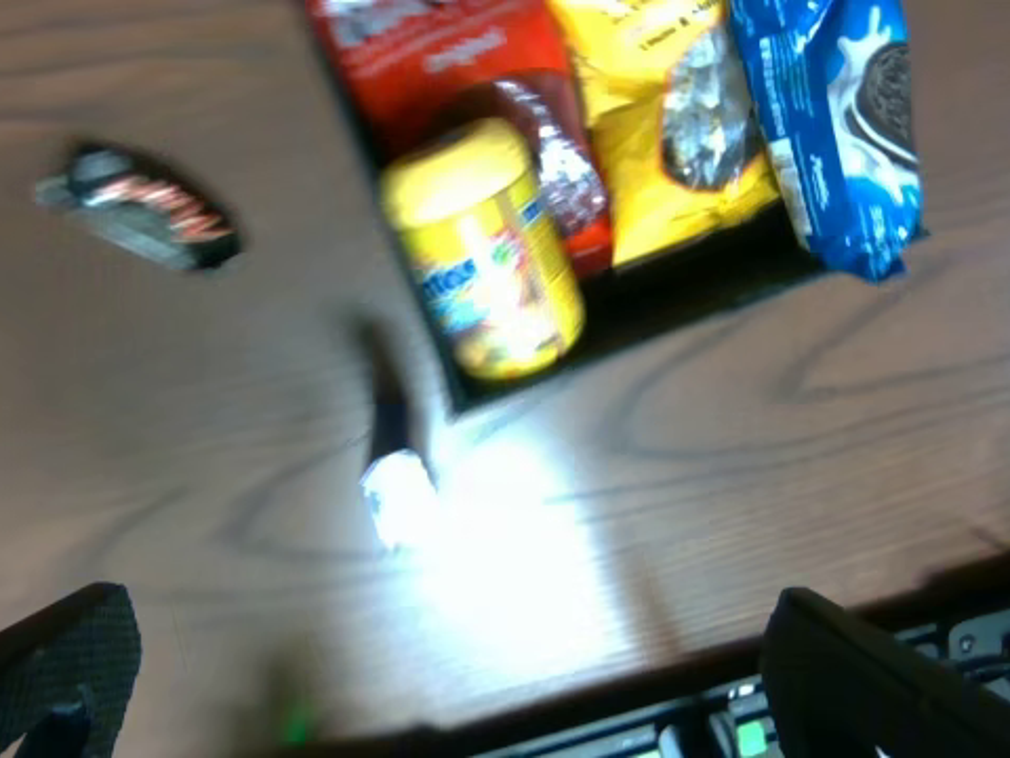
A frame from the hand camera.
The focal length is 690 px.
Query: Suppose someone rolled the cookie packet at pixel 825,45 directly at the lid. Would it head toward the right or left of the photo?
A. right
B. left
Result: B
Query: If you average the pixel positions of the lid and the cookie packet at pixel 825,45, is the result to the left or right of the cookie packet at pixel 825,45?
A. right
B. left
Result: B
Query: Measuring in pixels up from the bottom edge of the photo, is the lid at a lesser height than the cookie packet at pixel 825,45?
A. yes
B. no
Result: A
